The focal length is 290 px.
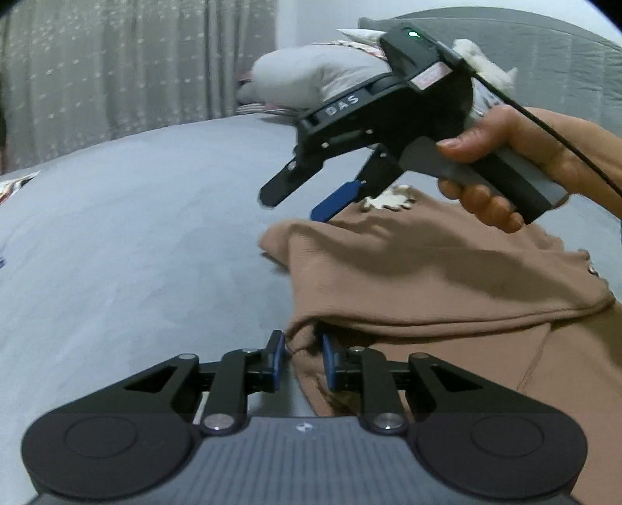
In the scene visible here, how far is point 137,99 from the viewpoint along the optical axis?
5.332ft

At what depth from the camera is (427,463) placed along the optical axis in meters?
0.044

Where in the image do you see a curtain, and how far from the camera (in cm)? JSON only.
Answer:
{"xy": [117, 70], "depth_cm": 141.3}

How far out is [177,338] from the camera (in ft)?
0.561

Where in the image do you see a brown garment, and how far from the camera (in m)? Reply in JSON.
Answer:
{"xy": [447, 272], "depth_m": 0.202}

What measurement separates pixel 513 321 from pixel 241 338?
0.609 feet

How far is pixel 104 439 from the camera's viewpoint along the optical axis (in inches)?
1.75

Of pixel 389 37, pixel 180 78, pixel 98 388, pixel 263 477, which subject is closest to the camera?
pixel 263 477

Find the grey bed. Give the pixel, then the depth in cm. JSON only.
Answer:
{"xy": [136, 233], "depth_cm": 28.5}

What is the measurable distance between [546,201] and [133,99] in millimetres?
2388

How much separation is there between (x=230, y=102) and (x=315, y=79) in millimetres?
1635

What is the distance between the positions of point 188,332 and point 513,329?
0.223 m

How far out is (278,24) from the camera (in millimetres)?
1856

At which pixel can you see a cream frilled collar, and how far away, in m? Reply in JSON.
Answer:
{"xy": [389, 200], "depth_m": 0.340}

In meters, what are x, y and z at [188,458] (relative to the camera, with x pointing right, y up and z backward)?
(-0.024, -0.038, -0.046)

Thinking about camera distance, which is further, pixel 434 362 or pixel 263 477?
pixel 434 362

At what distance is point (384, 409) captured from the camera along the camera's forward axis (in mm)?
65

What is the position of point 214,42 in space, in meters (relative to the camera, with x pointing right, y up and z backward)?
(-0.705, 1.745, -1.653)

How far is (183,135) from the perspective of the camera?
84.5cm

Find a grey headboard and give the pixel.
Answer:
(544, 51)

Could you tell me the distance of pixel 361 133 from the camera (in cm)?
17.0
